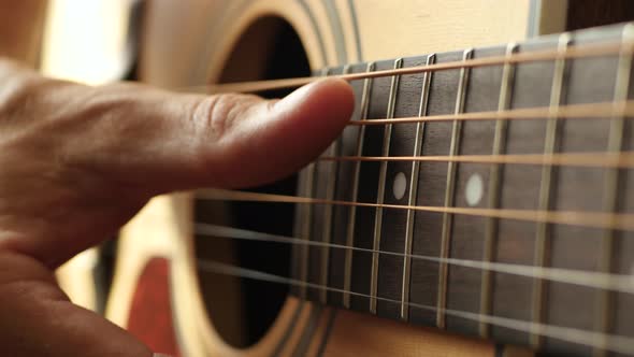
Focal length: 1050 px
How much further from the lens than pixel (x=494, y=32) is pixel (x=146, y=74)? -> 11.9 cm
How far is the guitar sound hole near (x=230, y=291) to the metal fret wire near (x=548, y=183)? -> 14.3 cm
which one is more distant the guitar sound hole or the metal fret wire near (x=548, y=183) -> the guitar sound hole
Say the depth of pixel (x=305, y=203). -> 24.4 cm
